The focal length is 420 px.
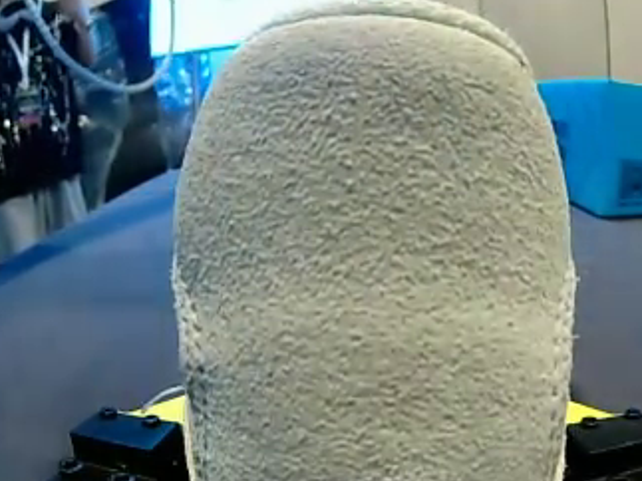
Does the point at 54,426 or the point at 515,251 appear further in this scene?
the point at 54,426

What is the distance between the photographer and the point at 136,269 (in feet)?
1.072

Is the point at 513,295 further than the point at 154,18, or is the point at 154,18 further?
the point at 154,18

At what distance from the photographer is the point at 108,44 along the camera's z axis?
204.7cm

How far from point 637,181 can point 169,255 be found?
0.460 meters

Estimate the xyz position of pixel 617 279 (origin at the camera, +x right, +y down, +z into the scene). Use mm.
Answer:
(197, 27, 229)

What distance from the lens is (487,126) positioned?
2.33 inches

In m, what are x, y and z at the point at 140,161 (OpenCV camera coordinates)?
(-0.997, -0.421, 2.114)

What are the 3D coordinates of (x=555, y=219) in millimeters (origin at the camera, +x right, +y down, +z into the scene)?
(39, -3, 61)

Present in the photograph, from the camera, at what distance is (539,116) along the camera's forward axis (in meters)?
0.062

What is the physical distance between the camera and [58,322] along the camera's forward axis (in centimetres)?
24.0

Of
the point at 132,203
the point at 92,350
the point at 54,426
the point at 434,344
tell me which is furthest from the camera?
the point at 132,203

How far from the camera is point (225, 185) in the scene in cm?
6.5

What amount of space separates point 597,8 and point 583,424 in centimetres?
268.3

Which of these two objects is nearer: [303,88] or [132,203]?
[303,88]

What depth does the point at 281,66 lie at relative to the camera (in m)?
0.063

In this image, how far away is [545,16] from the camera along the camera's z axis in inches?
73.52

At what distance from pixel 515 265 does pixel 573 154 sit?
0.429 metres

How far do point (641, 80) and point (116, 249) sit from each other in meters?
2.674

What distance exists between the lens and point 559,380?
0.189 ft

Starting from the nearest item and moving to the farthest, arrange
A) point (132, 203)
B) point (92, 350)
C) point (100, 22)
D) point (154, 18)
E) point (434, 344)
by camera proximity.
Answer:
point (434, 344)
point (92, 350)
point (132, 203)
point (154, 18)
point (100, 22)

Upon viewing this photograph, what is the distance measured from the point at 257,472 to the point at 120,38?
2.597 m

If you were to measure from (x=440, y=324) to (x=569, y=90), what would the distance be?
45.2 cm
